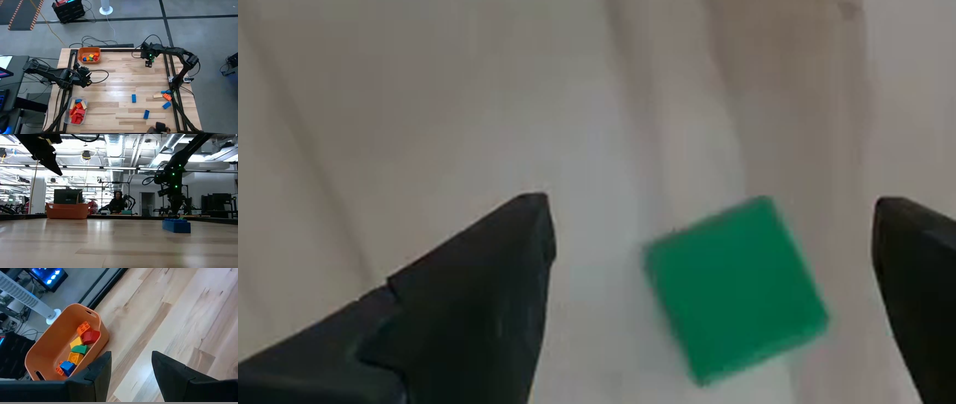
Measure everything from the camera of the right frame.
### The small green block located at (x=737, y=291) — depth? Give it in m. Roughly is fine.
0.16 metres

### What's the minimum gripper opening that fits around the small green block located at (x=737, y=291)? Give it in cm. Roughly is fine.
3 centimetres

